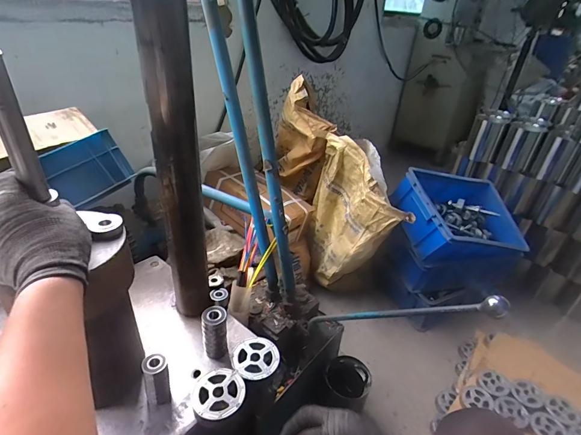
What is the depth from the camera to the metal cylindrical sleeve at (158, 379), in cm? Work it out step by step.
Edge pixels: (152, 353), (160, 405)
True size across the line of sight ≈ 7.7 cm
Size in pixels = √((160 - 152)² + (405 - 353)²) = 53 px
Focal length ≈ 340 px
Depth = focal length · true size / size in pixels = 340 · 7.7 / 53 = 49.4 cm
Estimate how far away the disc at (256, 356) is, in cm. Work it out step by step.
Edge pixels: (232, 358), (280, 358)
True size across the line of sight ≈ 8.0 cm
Size in pixels = 280 - 232 = 48 px
Depth = focal length · true size / size in pixels = 340 · 8.0 / 48 = 56.7 cm
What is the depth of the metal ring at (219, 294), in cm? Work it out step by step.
Edge pixels: (209, 294), (228, 294)
True size across the line of sight ≈ 3.9 cm
Size in pixels = 228 - 209 = 19 px
Depth = focal length · true size / size in pixels = 340 · 3.9 / 19 = 69.8 cm
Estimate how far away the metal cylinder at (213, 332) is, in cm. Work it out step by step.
Edge pixels: (214, 305), (215, 360)
True size across the line of sight ≈ 9.4 cm
Size in pixels = √((215 - 214)² + (360 - 305)²) = 55 px
Depth = focal length · true size / size in pixels = 340 · 9.4 / 55 = 58.1 cm
